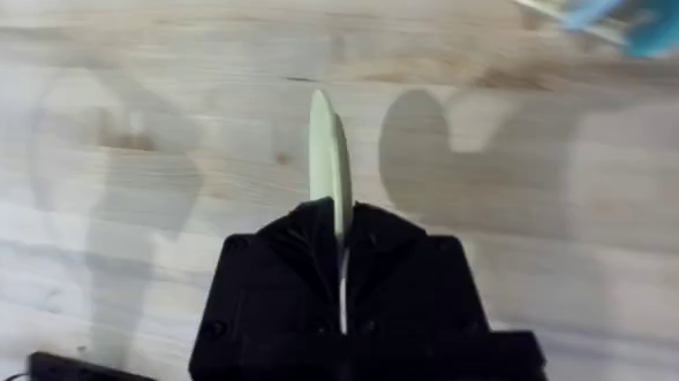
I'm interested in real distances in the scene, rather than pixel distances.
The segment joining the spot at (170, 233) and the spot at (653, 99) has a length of 0.504 m.
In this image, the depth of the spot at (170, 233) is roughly 0.500 m.
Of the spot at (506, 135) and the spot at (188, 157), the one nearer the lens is the spot at (506, 135).
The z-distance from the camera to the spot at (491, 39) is 0.380 m.
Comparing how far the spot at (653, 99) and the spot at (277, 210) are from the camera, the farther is the spot at (277, 210).
